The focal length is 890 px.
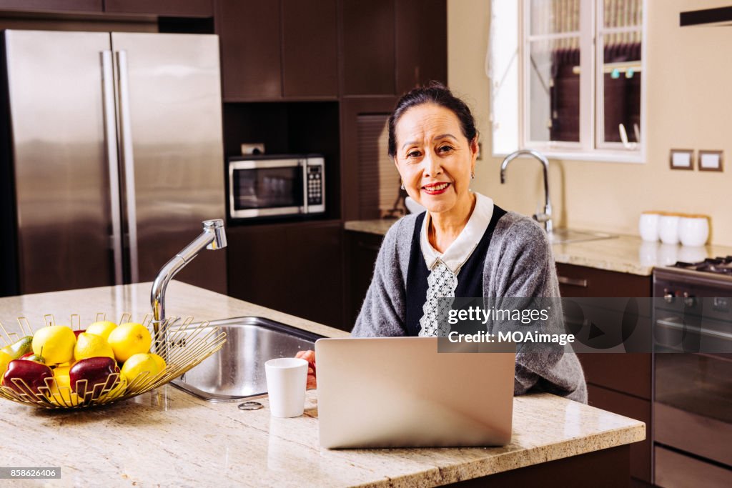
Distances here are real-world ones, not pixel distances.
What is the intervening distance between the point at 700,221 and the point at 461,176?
2.00 metres

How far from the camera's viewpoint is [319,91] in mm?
4602

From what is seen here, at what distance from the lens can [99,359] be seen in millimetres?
1652

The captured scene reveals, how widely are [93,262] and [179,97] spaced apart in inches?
33.2

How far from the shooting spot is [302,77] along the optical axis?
14.9 ft

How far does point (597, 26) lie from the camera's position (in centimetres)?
422

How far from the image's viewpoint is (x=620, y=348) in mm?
3645

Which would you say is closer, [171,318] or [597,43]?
[171,318]

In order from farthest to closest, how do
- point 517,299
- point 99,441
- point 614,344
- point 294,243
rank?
point 294,243
point 614,344
point 517,299
point 99,441

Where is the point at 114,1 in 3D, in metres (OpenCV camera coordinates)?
(-1.14, -1.10, 4.01)

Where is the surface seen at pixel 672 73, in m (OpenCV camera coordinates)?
(1.31, -0.73, 3.80)

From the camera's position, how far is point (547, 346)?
1753 millimetres

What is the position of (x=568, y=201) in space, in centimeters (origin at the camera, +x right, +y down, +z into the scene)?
(100, -21, 437)

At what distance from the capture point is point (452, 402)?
4.71 feet

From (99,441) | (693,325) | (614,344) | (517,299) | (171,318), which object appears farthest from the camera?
(614,344)

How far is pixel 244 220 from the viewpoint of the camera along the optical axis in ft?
14.6

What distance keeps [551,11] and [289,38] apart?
52.5 inches

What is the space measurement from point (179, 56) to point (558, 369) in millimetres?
2807

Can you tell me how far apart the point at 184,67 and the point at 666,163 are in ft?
7.21

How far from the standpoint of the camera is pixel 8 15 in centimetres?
402

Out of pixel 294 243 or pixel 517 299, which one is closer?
pixel 517 299

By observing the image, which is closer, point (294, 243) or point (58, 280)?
point (58, 280)

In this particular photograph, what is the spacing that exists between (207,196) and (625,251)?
191 centimetres
